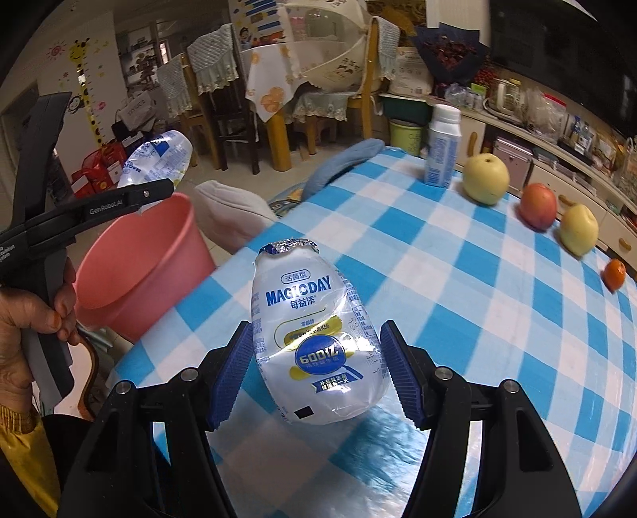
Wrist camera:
The actual distance between the spot at (430, 334) and the spot at (365, 103) is close to 131.5 cm.
Of the spot at (365, 103) and the spot at (315, 214), the lower depth value goes to the spot at (315, 214).
As the crow flies, the spot at (182, 344) to the spot at (282, 197) is 57.4 cm.
In camera coordinates, the spot at (430, 334) has a depth of 19.6 cm.
